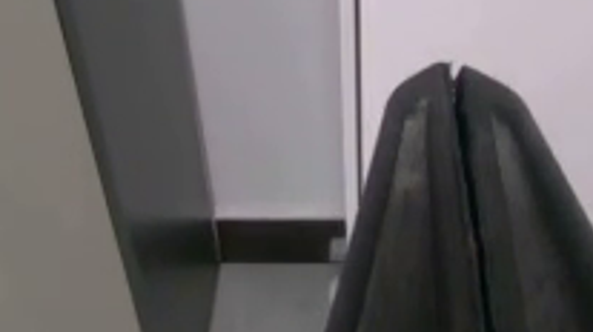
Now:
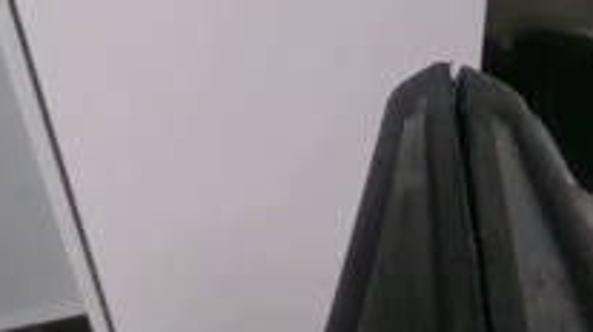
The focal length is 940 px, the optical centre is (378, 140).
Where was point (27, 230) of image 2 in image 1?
[279, 132]
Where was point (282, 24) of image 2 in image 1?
out of view
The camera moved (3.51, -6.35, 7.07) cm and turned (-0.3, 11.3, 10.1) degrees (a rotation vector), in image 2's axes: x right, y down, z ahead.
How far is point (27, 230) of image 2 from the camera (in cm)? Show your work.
Match in image 1: (279, 132)
Lens distortion: small
Corrected for the turn = (279, 132) rotated by (0.3, -11.3, -10.1) degrees = (86, 162)
Disparity in y = 162 - 230 = -68 px
Pixels from centre = 162 - 140 = 22 px
Depth = (focal length * move down - pixels from centre * move ahead) / disparity = (940 * (-6.35) - 22 * 7.07) / (-68) = (-5969 - 155.54) / (-68) = -6124.54 / (-68) = 90.1 cm
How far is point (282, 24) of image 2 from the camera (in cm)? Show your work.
Match in image 1: out of view, so can't triangulate
Depth by eye ≈ 50.0 cm
